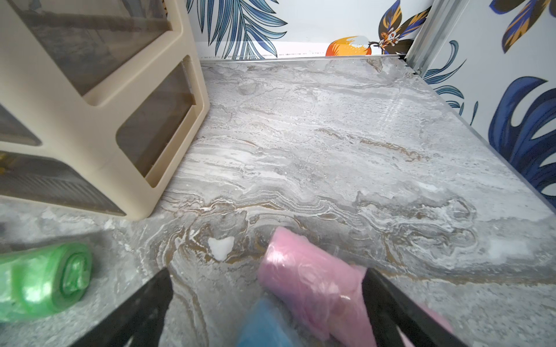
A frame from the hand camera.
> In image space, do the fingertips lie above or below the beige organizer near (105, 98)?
In the image, the fingertips are below the beige organizer near (105, 98).
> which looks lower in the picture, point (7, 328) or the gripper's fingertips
Point (7, 328) is lower in the picture.
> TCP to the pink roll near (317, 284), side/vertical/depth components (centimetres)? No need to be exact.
Right by 3 centimetres, down by 2 centimetres and forward by 1 centimetre.
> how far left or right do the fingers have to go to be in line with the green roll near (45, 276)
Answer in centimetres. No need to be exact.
Left by 13 centimetres.
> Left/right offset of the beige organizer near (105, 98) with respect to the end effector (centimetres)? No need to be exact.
Left by 10 centimetres.
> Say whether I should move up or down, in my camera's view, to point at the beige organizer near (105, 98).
Up.
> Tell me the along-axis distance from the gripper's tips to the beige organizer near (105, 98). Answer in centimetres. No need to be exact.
6 centimetres.
